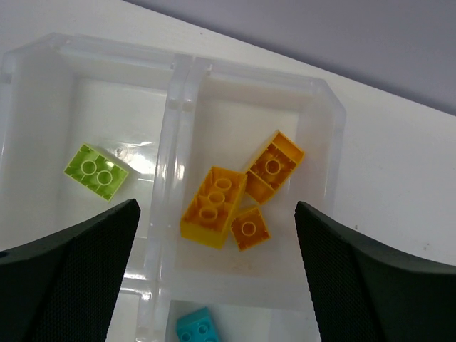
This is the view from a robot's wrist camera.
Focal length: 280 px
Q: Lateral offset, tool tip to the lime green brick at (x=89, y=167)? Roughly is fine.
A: left by 11 centimeters
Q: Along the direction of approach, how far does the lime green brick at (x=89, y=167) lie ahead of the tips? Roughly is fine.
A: 7 centimeters
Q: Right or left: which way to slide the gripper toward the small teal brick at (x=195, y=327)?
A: left
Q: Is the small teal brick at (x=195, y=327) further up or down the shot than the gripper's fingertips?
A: down
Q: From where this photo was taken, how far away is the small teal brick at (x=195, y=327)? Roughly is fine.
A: 25 centimeters
